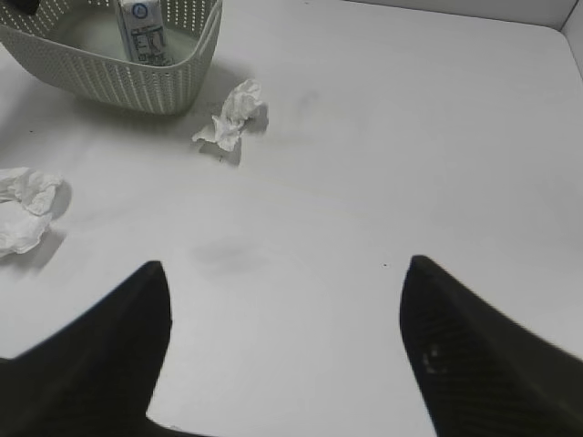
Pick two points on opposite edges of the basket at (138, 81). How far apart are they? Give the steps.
True span ~ 18.3 cm
Edges: (13, 57), (212, 57)
Span in pixels = 212 - 13 = 199 px
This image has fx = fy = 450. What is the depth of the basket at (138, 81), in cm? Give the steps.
Depth = focal length * true span / span in pixels = 450 * 18.3 / 199 = 41.4 cm
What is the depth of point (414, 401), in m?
0.30
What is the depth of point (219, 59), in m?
0.55
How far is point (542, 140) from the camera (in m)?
0.46
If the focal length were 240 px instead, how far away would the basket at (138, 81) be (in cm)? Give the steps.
Depth = focal length * true span / span in pixels = 240 * 18.3 / 199 = 22.1 cm
